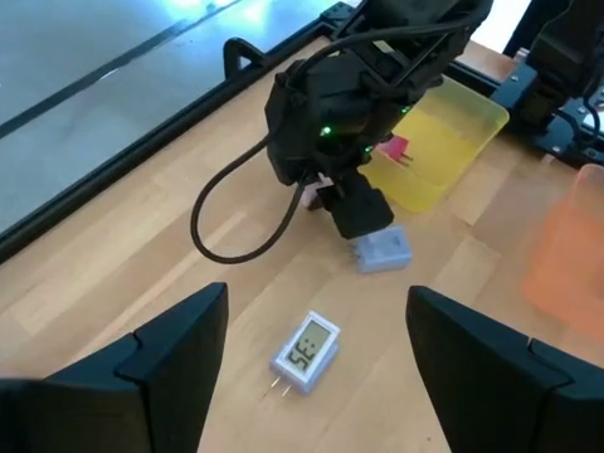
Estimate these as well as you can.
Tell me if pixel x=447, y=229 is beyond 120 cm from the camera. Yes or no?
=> No
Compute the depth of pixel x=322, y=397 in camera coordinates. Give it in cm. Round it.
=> The camera is 39 cm from pixel x=322, y=397.
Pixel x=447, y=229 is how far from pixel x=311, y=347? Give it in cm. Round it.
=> Close to 25 cm.
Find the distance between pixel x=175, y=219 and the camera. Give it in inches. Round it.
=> 19 in from the camera.
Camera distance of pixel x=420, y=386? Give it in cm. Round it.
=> Roughly 41 cm from the viewpoint.
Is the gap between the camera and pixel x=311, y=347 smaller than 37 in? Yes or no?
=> Yes
